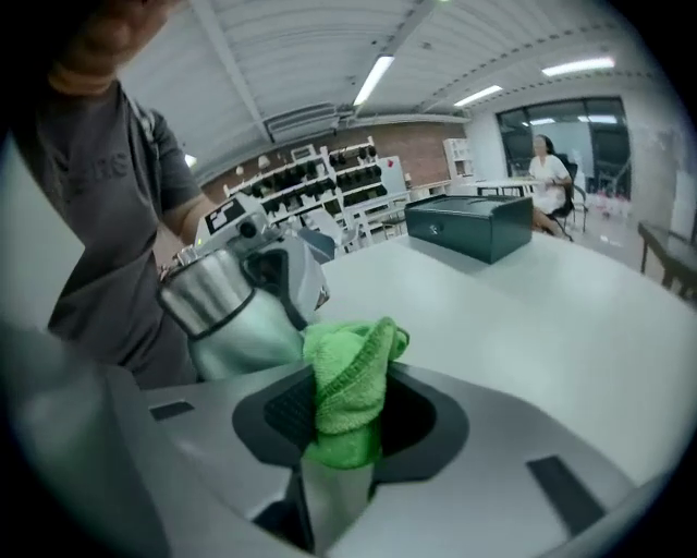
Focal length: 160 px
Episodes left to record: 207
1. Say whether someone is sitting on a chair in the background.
Yes, someone is seated.
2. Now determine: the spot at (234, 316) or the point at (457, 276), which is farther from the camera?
the point at (457, 276)
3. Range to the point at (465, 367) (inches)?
4 inches
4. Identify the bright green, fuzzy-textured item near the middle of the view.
It is a green cloth, like a small towel.
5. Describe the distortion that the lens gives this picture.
Strong fisheye curving with dark corners
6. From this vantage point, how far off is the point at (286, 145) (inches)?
112 inches
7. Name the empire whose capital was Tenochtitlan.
The Aztec Empire
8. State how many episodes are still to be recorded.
There are 207 episodes left to record.
